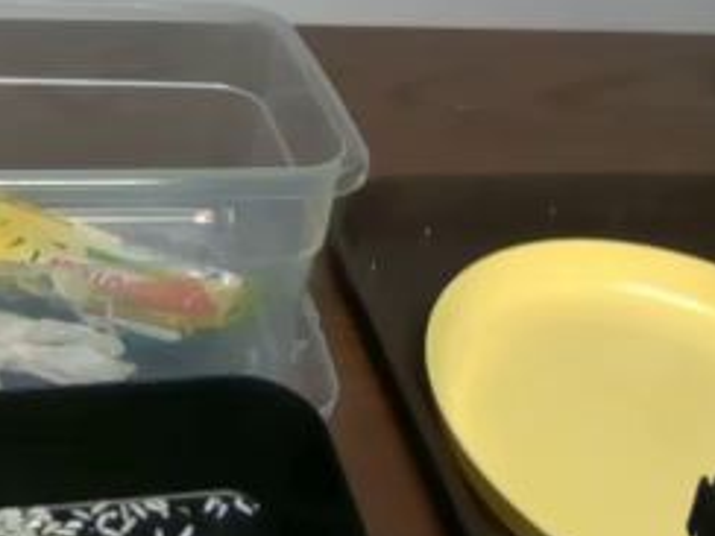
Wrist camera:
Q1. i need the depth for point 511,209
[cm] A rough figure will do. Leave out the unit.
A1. 47

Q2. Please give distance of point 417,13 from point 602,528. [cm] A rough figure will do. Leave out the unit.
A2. 42

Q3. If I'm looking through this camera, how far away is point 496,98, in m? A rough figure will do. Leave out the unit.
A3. 0.58

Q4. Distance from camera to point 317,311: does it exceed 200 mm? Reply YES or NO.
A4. YES

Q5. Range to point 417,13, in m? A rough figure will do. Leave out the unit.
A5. 0.64

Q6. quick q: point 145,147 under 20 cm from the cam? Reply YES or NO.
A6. NO

